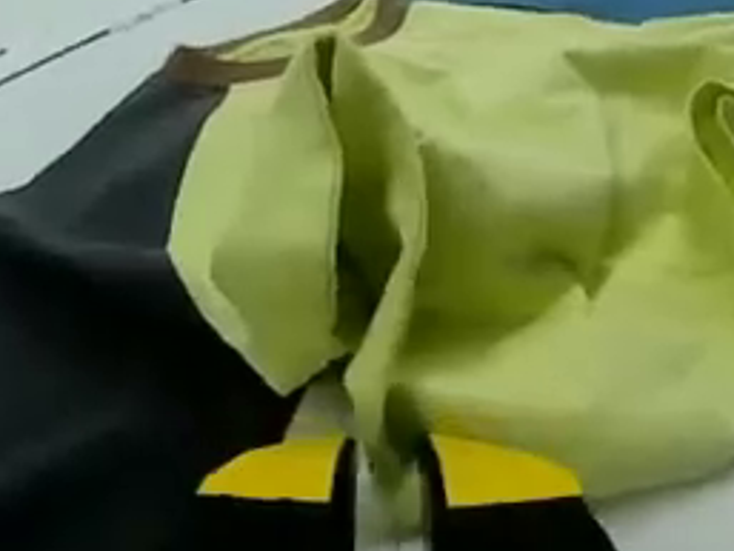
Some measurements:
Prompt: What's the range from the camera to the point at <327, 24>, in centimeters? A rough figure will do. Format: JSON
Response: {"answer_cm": 29}

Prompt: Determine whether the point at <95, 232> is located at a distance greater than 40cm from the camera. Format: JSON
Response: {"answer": false}

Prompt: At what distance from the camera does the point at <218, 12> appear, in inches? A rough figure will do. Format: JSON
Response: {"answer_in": 12}

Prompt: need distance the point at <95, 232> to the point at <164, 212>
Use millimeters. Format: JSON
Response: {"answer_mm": 25}

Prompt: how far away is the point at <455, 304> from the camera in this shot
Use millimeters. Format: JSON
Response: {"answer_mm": 146}

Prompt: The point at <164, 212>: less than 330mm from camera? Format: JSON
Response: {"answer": true}

